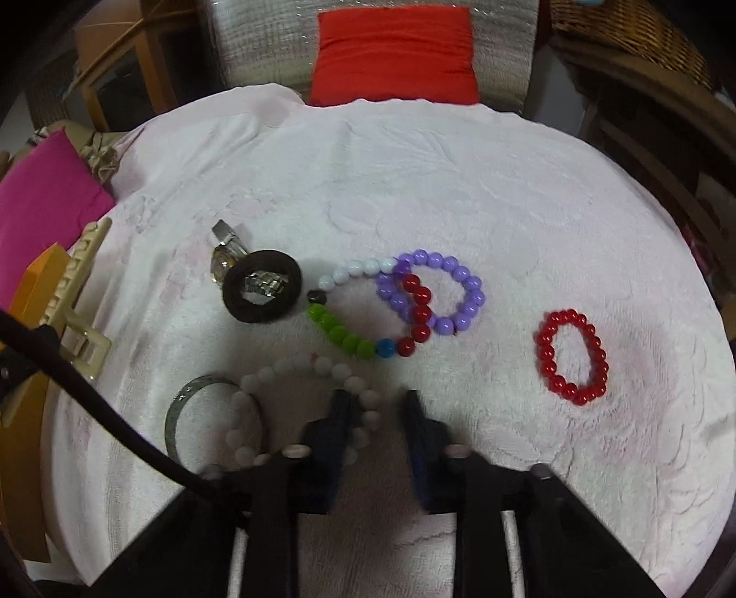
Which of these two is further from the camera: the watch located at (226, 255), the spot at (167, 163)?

The spot at (167, 163)

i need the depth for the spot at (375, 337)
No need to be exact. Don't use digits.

One hundred forty-three millimetres

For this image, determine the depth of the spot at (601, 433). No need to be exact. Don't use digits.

One hundred nine millimetres

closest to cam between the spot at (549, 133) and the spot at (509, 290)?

The spot at (509, 290)

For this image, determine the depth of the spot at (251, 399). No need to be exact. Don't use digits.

One hundred twenty-nine millimetres

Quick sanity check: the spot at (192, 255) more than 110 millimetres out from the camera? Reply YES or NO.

YES

